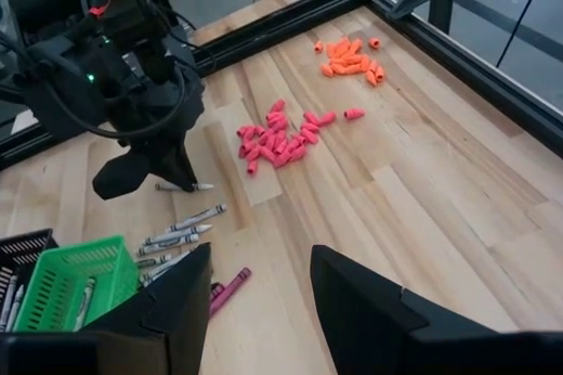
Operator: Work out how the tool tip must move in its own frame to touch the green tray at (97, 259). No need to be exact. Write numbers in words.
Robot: Left sixteen centimetres / down fifteen centimetres / forward twenty-six centimetres.
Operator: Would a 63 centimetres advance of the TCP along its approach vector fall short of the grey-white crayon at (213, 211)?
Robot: No.
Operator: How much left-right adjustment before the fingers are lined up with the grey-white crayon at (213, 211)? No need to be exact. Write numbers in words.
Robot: Left three centimetres.
